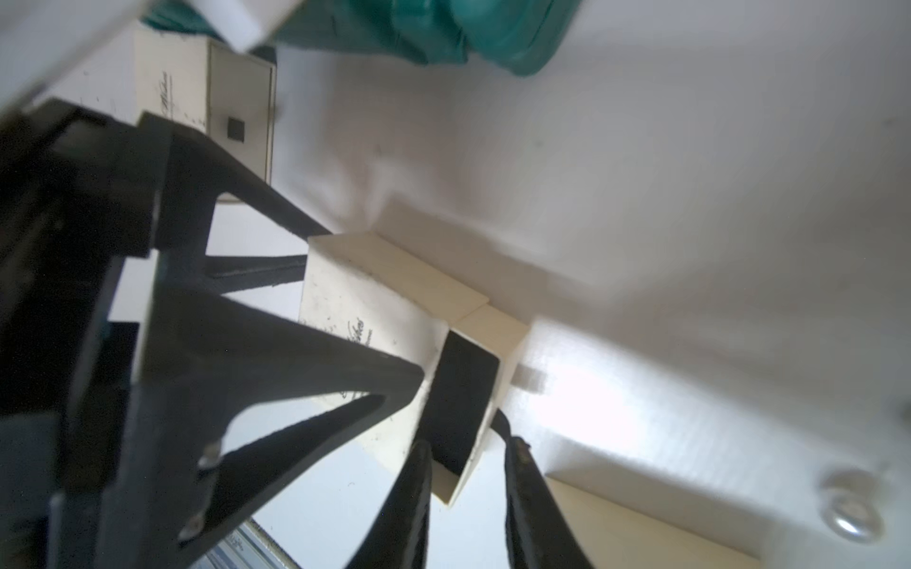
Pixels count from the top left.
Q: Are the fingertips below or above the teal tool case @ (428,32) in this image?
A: In the image, the fingertips are below the teal tool case @ (428,32).
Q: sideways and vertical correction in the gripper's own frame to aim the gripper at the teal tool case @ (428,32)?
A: Move 10 mm to the left and 108 mm up.
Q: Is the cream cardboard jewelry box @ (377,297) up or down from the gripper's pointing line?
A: It's up in the gripper's frame.
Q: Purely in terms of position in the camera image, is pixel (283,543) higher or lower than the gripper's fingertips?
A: Pixel (283,543) is lower in the camera image.
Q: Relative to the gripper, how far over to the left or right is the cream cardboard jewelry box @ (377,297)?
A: Around 31 mm to the left.
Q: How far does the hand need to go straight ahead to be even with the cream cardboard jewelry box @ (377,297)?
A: About 44 mm along the axis.
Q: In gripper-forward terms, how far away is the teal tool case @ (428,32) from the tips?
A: It's 60 mm.
